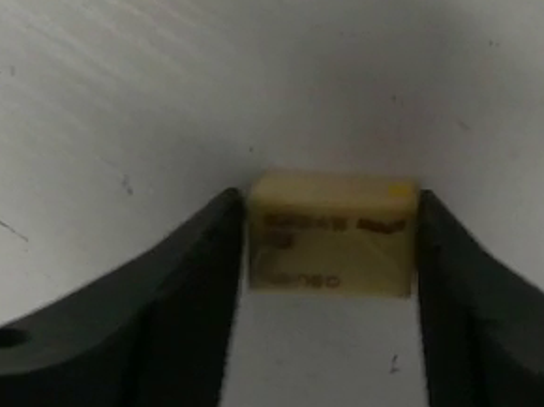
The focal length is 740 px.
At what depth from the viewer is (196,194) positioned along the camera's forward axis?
0.153 m

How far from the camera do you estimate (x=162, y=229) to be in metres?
0.158

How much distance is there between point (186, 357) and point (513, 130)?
7.6 cm

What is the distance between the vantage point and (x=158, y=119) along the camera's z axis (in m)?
0.146

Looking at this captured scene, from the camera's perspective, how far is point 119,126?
0.486 ft

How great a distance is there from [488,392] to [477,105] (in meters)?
0.082

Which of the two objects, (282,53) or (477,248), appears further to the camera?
(282,53)

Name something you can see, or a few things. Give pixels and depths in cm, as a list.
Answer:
- small beige rectangular eraser [332, 237]: 13.8 cm

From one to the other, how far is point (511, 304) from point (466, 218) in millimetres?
61

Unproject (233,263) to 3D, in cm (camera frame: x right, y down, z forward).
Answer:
(-0.6, 1.0, 13.4)

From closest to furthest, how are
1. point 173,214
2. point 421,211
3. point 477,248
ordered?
point 477,248 → point 421,211 → point 173,214

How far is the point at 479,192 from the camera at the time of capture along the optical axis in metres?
0.145

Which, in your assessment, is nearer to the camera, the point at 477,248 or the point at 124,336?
the point at 124,336

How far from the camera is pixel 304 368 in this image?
0.171 meters

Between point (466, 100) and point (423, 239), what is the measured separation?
3.1 centimetres

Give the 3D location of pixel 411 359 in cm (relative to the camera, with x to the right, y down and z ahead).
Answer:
(3.2, 3.5, 16.7)

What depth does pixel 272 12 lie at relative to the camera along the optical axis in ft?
0.436

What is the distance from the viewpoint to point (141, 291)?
9.7 centimetres
